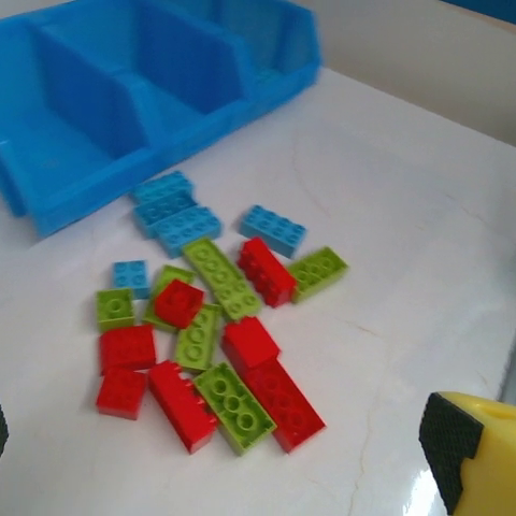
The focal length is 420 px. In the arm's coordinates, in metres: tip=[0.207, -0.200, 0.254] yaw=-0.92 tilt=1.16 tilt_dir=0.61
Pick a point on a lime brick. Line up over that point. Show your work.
Lime brick: at (246, 421)
Going straight down, the gripper lands: below the picture
Error right in the picture ≈ 0.046 m
Error up in the picture ≈ 0.079 m
Picture right, in the arm's axes = (cos(yaw), sin(yaw)) = (cos(-0.92), sin(-0.92)) = (0.606, -0.796)
Picture up, in the arm's axes = (-sin(yaw), cos(yaw)) = (0.796, 0.606)
Move = error right × picture right + error up × picture up = 0.046 × (0.606, -0.796) + 0.079 × (0.796, 0.606) = (0.091, 0.011) m
Target = tip + move = (0.207, -0.200) + (0.091, 0.011) = (0.298, -0.189) m
Distance to move = √(0.091² + 0.011²) = 0.092 m
Lined up to begin with (within 0.02 m)? 0.092 ≥ 0.02, so no
